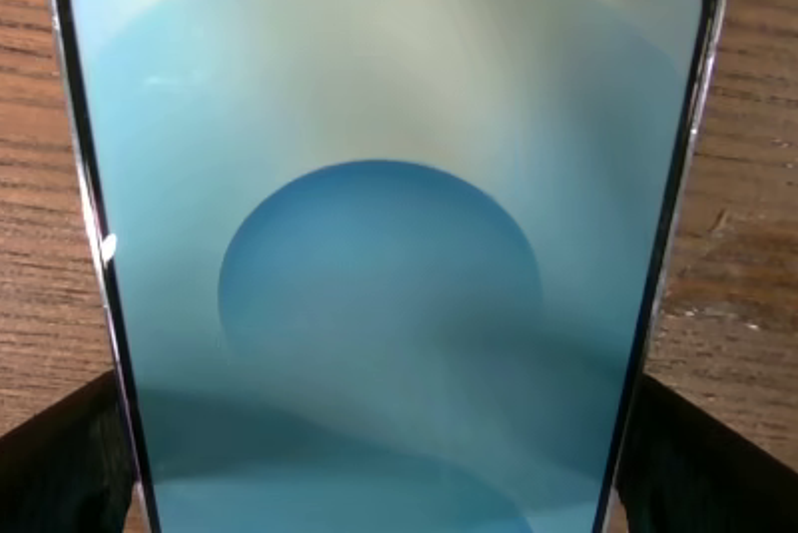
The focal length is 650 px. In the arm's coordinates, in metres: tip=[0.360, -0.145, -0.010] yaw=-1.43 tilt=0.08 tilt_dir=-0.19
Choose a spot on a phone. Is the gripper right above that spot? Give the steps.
Phone: at (384, 94)
Where the gripper would land: (382, 404)
Offset right in the picture ~ 0.000 m
Offset up in the picture ~ 0.049 m
Picture right, in the arm's axes = (cos(yaw), sin(yaw)) = (cos(-1.43), sin(-1.43)) = (0.140, -0.990)
Picture up, in the arm's axes = (-sin(yaw), cos(yaw)) = (0.990, 0.140)
Move = offset right * picture right + offset up * picture up = 0.000 * (0.140, -0.990) + 0.049 * (0.990, 0.140) = (0.049, 0.007) m
Goal = tip + move = (0.360, -0.145) + (0.049, 0.007) = (0.409, -0.138) m
Length of the move = sqrt(0.049**2 + 0.007**2) = 0.049 m
Lined up (within 0.02 m)? 0.049 >= 0.02, so no
